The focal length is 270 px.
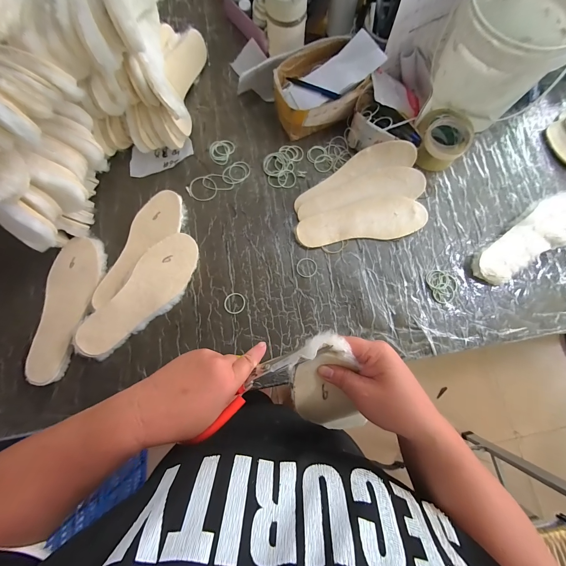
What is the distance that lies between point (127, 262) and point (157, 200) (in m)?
0.14

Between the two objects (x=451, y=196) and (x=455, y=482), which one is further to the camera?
(x=451, y=196)

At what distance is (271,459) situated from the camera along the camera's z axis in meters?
0.24

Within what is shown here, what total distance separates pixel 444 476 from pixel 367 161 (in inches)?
21.64

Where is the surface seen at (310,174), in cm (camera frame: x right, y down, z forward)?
(6.1, -24.3, 59.4)

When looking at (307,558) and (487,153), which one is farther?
(487,153)

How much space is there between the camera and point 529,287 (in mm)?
529

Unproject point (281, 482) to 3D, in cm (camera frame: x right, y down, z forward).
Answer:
(-0.2, 16.6, 22.0)

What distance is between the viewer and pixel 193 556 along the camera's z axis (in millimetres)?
169

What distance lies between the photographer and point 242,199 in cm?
58.6

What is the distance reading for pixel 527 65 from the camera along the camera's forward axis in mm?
438

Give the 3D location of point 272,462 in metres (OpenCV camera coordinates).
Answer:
(-0.009, 0.159, 0.234)

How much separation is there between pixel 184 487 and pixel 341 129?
2.259 feet

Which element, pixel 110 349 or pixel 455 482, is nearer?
pixel 455 482

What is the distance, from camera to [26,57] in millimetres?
340

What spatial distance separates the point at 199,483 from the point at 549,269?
0.72 m

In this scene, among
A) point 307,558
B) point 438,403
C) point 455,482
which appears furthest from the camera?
point 438,403

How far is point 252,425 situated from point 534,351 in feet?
4.97

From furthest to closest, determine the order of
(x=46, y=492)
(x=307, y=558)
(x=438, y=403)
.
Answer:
(x=438, y=403)
(x=46, y=492)
(x=307, y=558)

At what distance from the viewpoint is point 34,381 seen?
18.52 inches

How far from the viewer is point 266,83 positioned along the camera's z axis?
2.065 feet

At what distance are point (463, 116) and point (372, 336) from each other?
0.50 metres

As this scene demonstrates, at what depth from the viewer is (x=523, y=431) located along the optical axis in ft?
3.78
